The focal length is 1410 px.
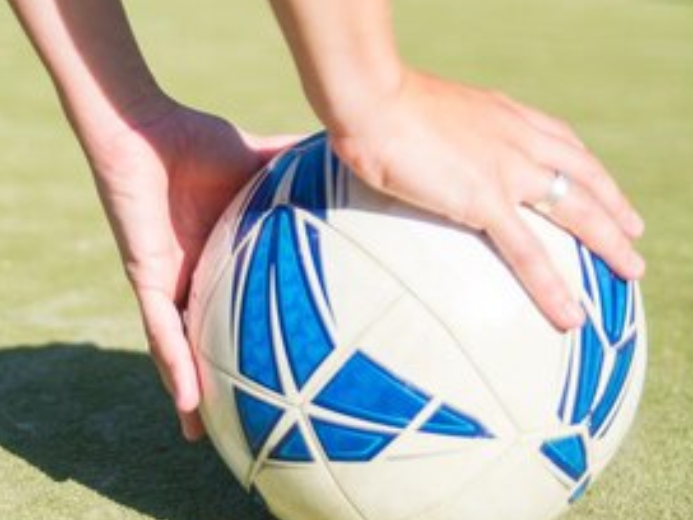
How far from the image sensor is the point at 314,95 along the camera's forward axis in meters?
1.60

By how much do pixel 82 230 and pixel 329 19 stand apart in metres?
2.46

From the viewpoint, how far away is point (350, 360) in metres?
1.82

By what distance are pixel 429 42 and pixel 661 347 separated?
563cm

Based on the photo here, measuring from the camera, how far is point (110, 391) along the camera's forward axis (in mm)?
2608

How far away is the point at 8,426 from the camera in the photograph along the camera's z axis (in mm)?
2384

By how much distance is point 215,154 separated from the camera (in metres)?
2.07

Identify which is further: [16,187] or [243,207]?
[16,187]

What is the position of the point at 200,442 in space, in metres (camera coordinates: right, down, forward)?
(-0.25, 0.31, 2.39)

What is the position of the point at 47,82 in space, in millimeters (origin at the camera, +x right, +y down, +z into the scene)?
(-1358, -805, 6310)

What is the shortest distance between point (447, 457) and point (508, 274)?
0.25 meters

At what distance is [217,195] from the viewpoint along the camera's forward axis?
6.93 ft

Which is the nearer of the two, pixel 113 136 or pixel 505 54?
pixel 113 136

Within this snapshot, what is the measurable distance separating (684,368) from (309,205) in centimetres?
134

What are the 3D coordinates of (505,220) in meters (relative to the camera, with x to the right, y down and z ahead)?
(0.19, -0.05, 1.72)

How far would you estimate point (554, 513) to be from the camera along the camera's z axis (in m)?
1.97

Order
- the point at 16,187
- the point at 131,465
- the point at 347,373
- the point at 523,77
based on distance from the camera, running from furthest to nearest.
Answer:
the point at 523,77, the point at 16,187, the point at 131,465, the point at 347,373

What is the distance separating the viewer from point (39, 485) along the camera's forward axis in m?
2.14

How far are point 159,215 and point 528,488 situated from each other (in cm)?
63

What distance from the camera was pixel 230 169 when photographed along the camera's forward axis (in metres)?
2.10

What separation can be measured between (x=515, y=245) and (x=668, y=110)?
476 centimetres

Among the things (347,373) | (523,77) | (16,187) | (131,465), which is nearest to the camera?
(347,373)
